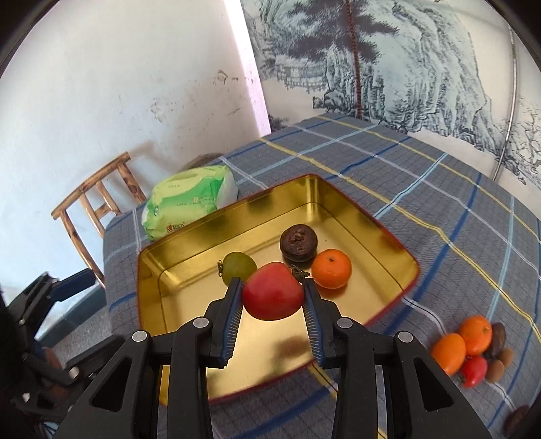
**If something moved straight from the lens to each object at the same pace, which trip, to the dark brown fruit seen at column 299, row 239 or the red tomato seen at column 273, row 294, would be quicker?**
The red tomato.

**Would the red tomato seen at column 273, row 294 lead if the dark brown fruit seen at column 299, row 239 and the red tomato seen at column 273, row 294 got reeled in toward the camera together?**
Yes.

